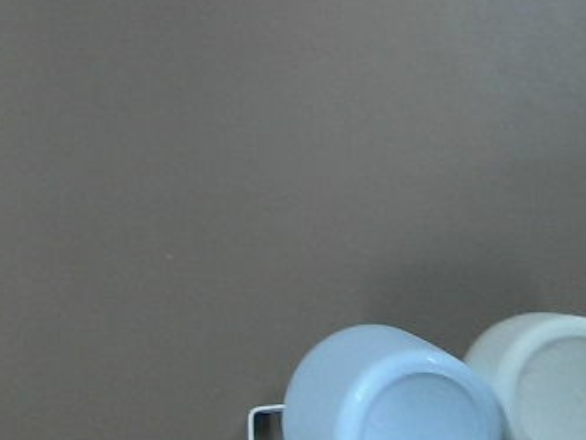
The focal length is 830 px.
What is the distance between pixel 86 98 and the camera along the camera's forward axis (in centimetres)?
47.2

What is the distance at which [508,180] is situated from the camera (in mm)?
485

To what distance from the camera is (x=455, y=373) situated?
273 mm

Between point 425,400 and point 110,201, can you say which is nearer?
point 425,400

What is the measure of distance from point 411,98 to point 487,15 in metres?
0.084

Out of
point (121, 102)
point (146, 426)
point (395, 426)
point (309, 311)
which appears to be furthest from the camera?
point (121, 102)

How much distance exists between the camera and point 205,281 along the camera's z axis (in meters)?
0.443

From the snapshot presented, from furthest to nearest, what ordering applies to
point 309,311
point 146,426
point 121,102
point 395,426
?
point 121,102 → point 309,311 → point 146,426 → point 395,426

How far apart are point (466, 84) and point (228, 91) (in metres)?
0.146

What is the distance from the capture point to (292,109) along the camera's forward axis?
19.07 inches

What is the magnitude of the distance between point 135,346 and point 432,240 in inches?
6.74

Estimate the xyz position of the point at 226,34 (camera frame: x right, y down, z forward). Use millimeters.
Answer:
(-39, -111, 496)

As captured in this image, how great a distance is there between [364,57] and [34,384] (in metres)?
0.262

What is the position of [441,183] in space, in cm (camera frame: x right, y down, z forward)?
(8.7, -2.1, 47.9)

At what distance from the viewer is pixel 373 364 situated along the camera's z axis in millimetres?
276

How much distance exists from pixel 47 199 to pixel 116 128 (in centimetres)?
5.4

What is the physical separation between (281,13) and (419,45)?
3.46 inches

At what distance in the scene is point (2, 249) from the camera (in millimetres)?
437

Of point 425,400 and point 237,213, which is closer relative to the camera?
point 425,400

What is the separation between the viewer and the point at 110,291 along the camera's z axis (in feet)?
1.428

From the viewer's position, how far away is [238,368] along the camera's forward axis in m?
0.429

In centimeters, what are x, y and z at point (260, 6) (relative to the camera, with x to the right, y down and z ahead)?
(-2.0, -13.1, 50.6)

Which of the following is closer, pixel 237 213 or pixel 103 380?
pixel 103 380
